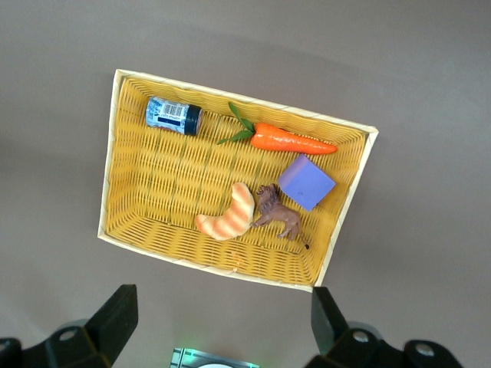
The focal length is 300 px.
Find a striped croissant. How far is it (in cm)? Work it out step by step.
Position in the image: (225, 226)
Opposite edges: (208, 235), (252, 196)
Size in pixels = √((252 - 208)² + (235 - 196)²) = 59 px
True size ≈ 10.3 cm
Distance = focal length × true size / size in pixels = 300 × 10.3 / 59 = 52.4 cm
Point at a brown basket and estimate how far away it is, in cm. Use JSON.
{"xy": [166, 176], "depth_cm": 52.3}
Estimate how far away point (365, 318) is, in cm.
59.2
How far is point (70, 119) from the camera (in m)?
0.50
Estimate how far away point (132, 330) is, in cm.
14.4
